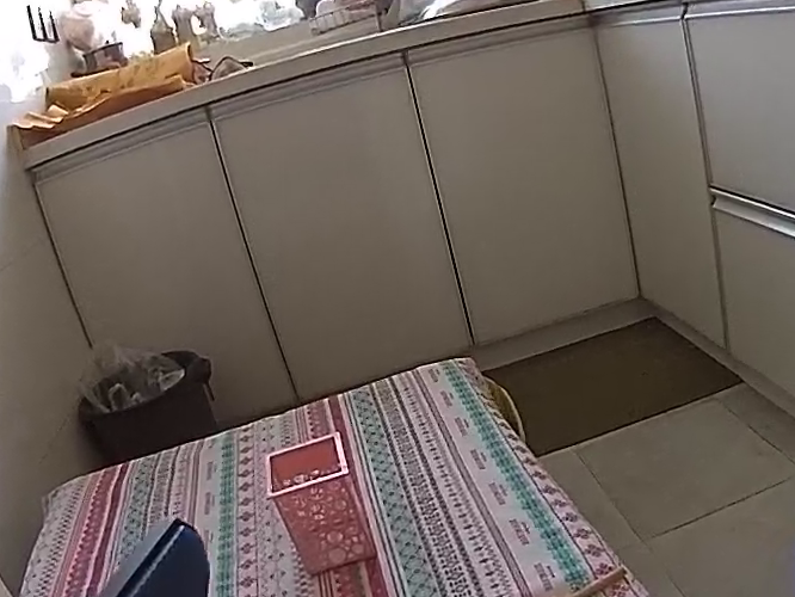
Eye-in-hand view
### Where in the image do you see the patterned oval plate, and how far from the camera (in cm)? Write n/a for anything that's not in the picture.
n/a

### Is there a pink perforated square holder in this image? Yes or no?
Yes.

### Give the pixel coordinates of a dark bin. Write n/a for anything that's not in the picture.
[156, 413]

